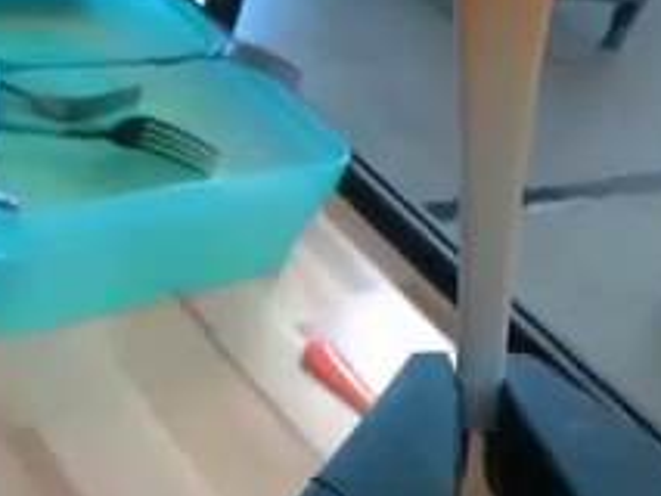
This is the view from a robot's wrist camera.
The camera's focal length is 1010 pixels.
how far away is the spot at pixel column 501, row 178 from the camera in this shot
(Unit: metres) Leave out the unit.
0.089

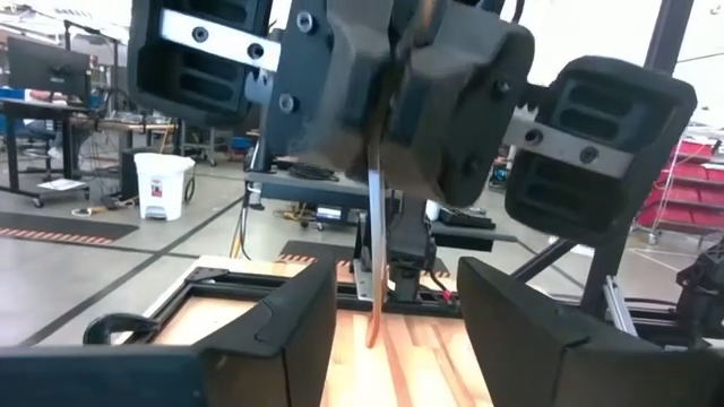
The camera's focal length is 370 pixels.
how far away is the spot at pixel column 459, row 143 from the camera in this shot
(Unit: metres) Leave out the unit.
0.114

